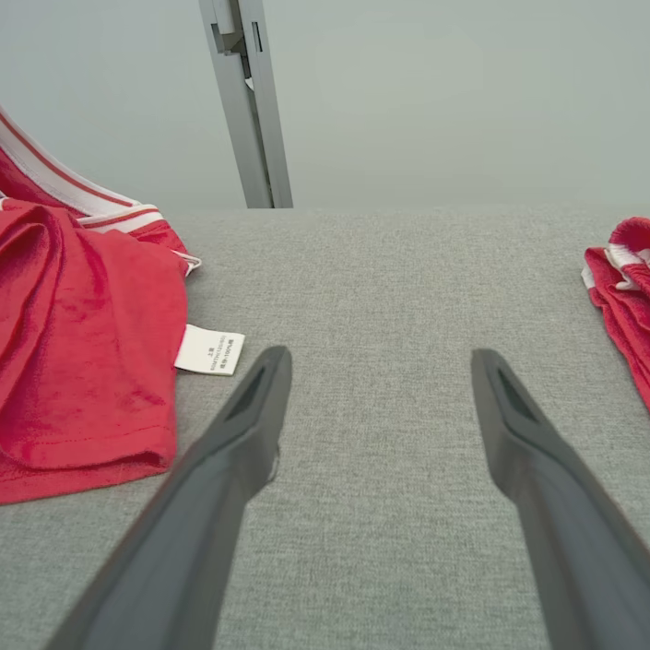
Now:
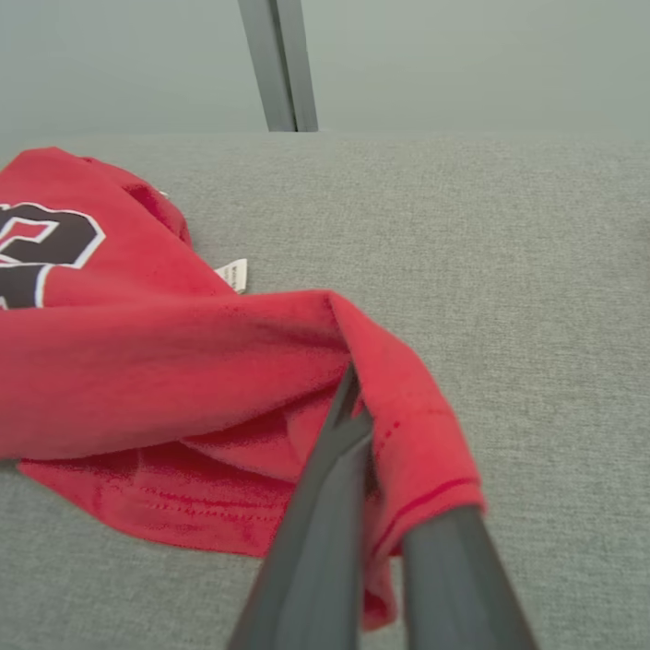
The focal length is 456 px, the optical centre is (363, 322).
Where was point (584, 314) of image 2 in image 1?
[518, 342]
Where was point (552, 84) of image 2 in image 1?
[498, 167]
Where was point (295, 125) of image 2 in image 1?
[272, 203]
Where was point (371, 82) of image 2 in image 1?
[340, 168]
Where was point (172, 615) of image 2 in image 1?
hidden
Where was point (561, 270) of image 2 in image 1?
[498, 308]
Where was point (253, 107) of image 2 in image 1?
[233, 190]
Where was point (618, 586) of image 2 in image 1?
hidden
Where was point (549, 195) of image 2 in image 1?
[489, 252]
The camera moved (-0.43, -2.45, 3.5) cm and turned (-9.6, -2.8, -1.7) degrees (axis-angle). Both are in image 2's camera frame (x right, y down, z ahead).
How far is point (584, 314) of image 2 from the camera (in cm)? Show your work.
Match in image 1: (518, 342)
Lens distortion: small
Without the rotation = (518, 342) rotated by (9.6, 2.8, 1.7) degrees = (545, 270)
Disparity in y = 270 - 314 = -44 px
Pixels from centre = 270 - 322 = -52 px
Depth = (focal length * move down - pixels from centre * move ahead) / disparity = (456 * (-2.45) - (-52) * 3.5) / (-44) = (-1117.2 - (-182)) / (-44) = -935.2 / (-44) = 21.3 cm
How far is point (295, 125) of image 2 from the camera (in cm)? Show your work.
Match in image 1: (272, 203)
Lens distortion: small
Without the rotation = (272, 203) rotated by (9.6, 2.8, 1.7) degrees = (295, 116)
Disparity in y = 116 - 125 = -9 px, too small to triangulate
Estimated depth: about 68.8 cm
